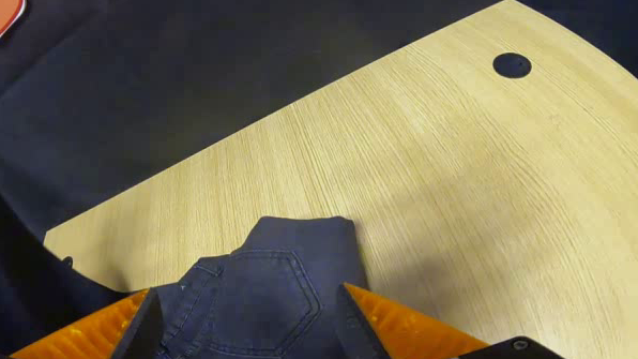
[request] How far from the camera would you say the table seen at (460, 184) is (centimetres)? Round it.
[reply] 33 cm
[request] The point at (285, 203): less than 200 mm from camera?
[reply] No
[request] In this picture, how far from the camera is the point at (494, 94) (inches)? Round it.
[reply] 15 in
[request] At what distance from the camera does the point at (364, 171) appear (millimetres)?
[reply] 391 mm
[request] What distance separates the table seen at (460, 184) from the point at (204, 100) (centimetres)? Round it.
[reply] 36 cm
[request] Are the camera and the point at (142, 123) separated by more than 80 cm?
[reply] No
